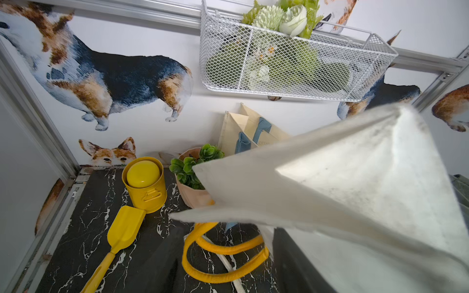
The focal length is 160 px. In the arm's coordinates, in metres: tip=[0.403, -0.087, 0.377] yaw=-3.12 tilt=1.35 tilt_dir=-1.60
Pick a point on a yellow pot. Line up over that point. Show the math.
Yellow pot: at (149, 199)
Spot straight below the gripper: below the image
Gap right in the image ≈ -0.143 m
Gap up in the image ≈ 0.185 m
Image right, in the arm's axes = (cos(yaw), sin(yaw)) = (cos(-3.12), sin(-3.12)) = (-1.000, -0.022)
Image up, in the arm's axes = (-sin(yaw), cos(yaw)) = (0.022, -1.000)
Move = gap right * image right + gap up * image up = -0.143 * (-1.000, -0.022) + 0.185 * (0.022, -1.000) = (0.147, -0.182) m
Target = tip + move = (0.403, -0.087) + (0.147, -0.182) = (0.550, -0.269) m
Distance to move = sqrt(0.147^2 + (-0.182)^2) = 0.234 m
Lined up to begin with (within 0.02 m)? 0.234 >= 0.02, so no
